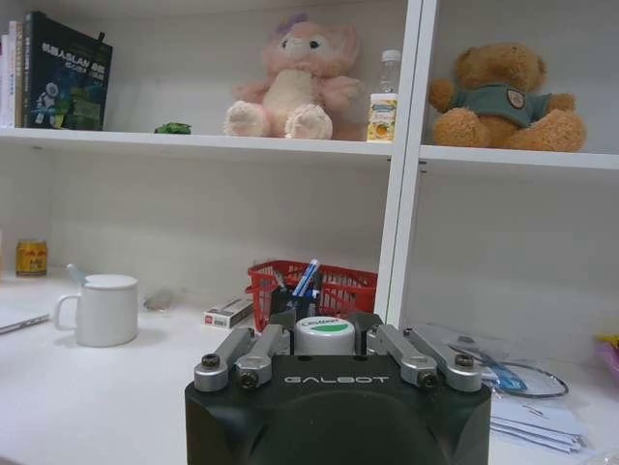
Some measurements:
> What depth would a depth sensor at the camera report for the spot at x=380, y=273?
Maybe 557 mm.
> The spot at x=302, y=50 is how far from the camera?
The spot at x=302, y=50 sits about 691 mm away.
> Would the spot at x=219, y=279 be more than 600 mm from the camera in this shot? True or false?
true
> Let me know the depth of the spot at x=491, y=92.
It's roughly 607 mm from the lens.
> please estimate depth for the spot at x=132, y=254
Looks like 990 mm.
